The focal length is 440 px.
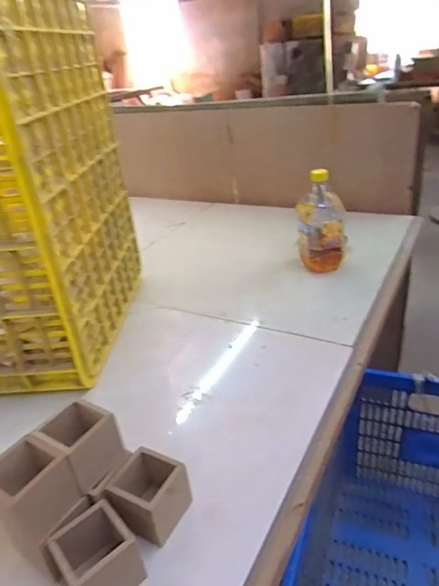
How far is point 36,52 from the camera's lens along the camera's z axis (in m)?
0.557

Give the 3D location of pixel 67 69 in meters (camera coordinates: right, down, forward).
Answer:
(-0.221, -0.324, 0.641)

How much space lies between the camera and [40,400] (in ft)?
2.238

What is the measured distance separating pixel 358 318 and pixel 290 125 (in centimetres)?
67.9

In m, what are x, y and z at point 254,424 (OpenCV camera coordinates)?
(0.046, 0.174, 0.583)

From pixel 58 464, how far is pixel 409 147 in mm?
1025

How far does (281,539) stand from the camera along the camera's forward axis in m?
0.458

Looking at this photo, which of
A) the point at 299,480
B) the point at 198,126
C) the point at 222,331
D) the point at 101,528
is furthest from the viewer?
the point at 198,126

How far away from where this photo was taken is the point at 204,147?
1377 millimetres

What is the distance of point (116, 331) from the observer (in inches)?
30.55

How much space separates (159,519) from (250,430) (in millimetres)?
178

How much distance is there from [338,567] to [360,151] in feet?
3.443

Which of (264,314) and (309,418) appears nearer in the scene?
(309,418)

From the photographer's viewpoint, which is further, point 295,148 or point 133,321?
point 295,148

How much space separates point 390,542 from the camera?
1121 mm

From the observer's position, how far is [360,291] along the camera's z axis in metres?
0.836

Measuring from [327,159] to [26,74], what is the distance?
84.7cm

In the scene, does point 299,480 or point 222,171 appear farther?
point 222,171

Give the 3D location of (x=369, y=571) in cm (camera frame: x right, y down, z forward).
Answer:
(36.5, 67.6, 107.1)

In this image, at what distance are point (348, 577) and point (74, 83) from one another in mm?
1206

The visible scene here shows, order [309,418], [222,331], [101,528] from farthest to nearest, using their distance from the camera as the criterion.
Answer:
[222,331]
[309,418]
[101,528]

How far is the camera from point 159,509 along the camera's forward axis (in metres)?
0.439

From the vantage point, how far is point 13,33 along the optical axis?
496 millimetres
